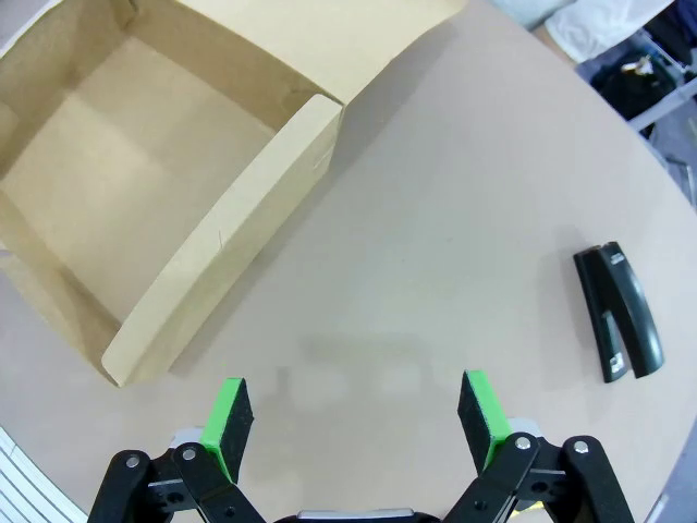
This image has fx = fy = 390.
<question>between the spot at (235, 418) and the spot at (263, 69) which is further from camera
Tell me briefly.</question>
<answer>Probably the spot at (263, 69).</answer>
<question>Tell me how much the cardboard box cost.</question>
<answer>Can't tell from the photo.</answer>
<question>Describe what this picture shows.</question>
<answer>A robot gripper with black and green fingers is held over a pale table with an open, empty cardboard box and a black stapler on it.</answer>
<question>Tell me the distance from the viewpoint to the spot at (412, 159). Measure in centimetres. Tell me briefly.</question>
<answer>Approximately 28.4 cm.</answer>
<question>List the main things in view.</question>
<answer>An open cardboard box, a black stapler, a pale table and two gripper fingers.</answer>
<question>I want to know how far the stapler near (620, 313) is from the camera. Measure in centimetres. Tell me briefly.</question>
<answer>Maybe 25.7 cm.</answer>
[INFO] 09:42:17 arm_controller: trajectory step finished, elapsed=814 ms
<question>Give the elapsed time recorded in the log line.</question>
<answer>814 ms</answer>
